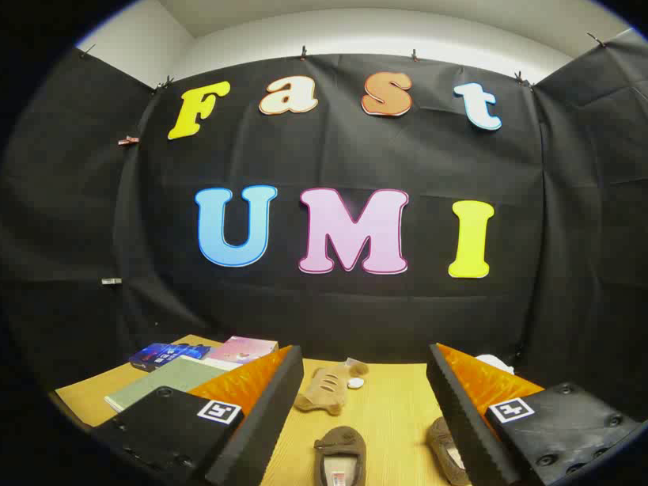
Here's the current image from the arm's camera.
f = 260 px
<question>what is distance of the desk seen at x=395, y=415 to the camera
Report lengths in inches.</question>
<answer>17.9 inches</answer>
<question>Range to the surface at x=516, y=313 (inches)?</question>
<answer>30.5 inches</answer>
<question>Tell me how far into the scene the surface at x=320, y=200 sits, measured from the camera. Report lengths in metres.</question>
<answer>0.849 metres</answer>
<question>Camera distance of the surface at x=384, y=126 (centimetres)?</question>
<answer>83.0 centimetres</answer>
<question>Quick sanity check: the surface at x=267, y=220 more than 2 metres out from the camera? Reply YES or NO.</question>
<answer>NO</answer>
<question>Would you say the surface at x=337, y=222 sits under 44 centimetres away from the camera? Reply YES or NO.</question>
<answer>NO</answer>
